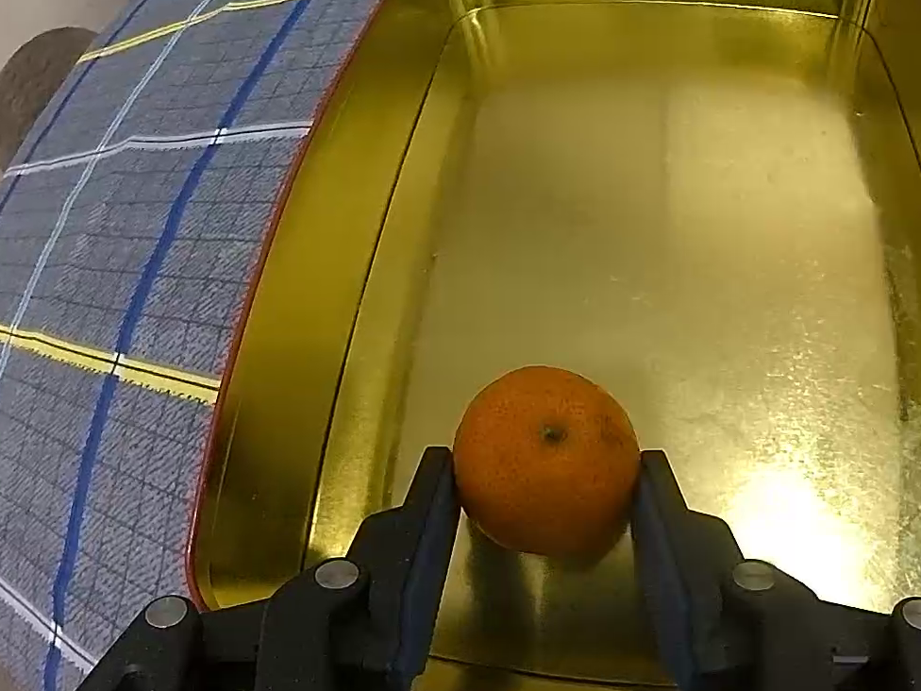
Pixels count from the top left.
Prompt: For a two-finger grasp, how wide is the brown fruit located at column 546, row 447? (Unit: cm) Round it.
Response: 4

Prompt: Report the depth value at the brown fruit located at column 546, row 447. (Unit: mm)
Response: 102

